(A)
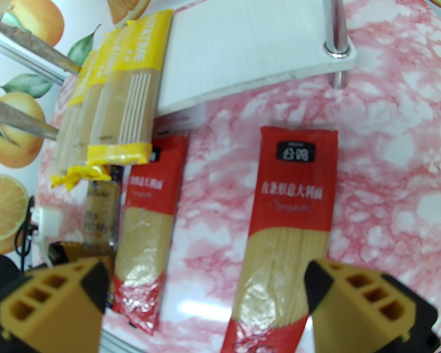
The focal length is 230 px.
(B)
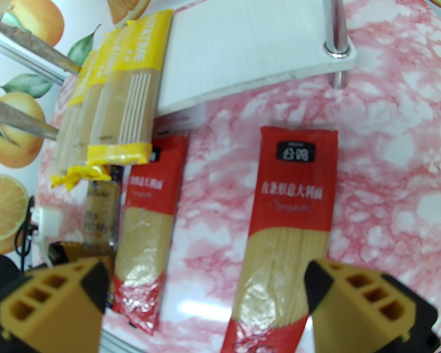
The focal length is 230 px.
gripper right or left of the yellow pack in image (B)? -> Right
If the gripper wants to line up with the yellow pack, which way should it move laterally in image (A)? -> Left
